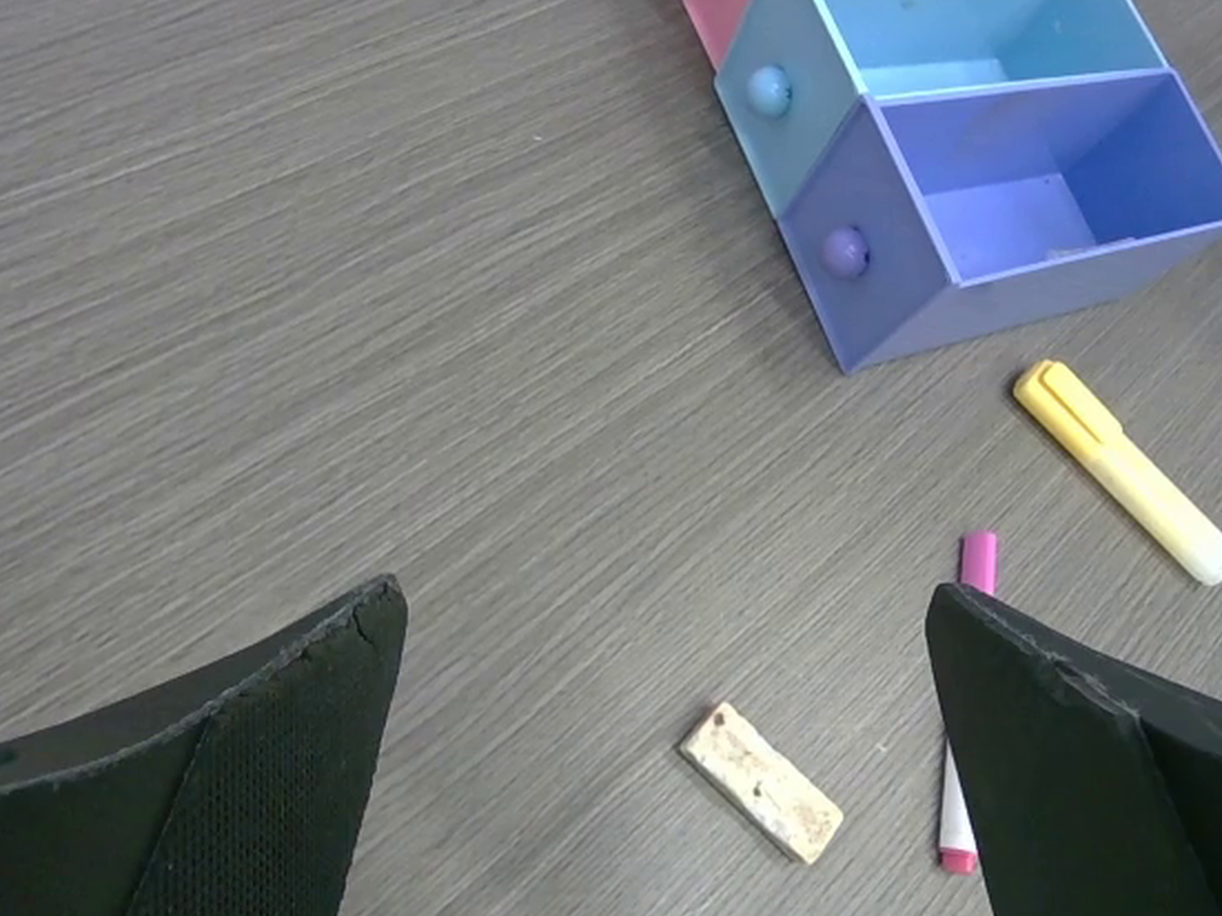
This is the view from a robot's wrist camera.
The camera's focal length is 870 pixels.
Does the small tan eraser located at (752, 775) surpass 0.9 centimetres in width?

Yes.

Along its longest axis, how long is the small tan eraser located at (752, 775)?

5.3 centimetres.

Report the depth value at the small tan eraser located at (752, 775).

27.3 centimetres.

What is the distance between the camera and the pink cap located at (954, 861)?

28.7 centimetres.

